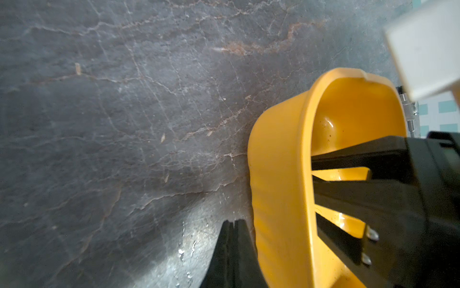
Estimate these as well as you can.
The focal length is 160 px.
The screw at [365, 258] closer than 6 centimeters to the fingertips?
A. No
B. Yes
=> A. No
